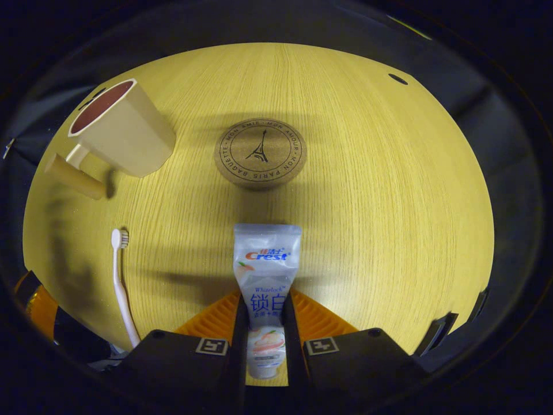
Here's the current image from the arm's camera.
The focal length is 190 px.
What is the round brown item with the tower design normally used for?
Resting drinks on
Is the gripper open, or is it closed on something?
Closed on a tube
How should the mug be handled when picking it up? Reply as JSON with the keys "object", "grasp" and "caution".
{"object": "mug", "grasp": "hold it firmly by the handle or around the body", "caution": "keep it upright and set it down gently so it doesn't chip or spill"}
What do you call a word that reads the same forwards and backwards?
A palindrome
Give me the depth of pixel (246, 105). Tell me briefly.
The picture puts pixel (246, 105) at a depth of 20.2 cm.
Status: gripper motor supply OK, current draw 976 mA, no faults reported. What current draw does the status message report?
The reported current draw is 976 mA.
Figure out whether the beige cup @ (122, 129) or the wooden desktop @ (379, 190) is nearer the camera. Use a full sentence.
The nearer to the camera, of the wooden desktop @ (379, 190) and the beige cup @ (122, 129), is the beige cup.
